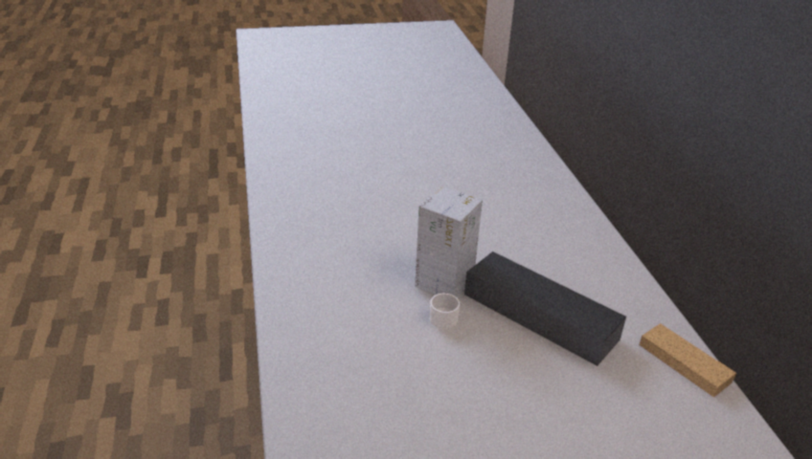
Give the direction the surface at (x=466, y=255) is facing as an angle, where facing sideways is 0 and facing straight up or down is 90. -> About 0°.
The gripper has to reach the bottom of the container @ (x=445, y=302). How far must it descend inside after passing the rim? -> About 26 millimetres.
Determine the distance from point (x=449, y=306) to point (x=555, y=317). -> About 154 millimetres.
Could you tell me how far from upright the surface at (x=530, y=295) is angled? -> About 90°.
